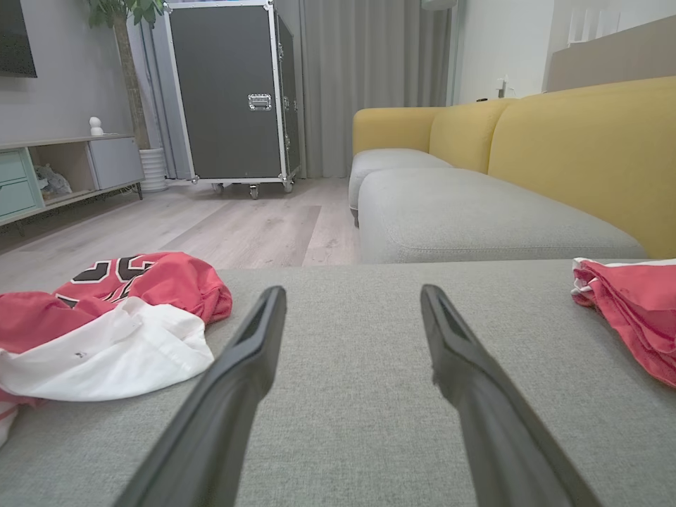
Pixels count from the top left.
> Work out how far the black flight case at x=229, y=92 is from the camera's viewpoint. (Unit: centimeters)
247.3
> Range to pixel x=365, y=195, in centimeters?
139.0
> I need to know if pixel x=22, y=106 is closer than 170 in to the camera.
Yes.
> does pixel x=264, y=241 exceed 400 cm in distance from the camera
No.
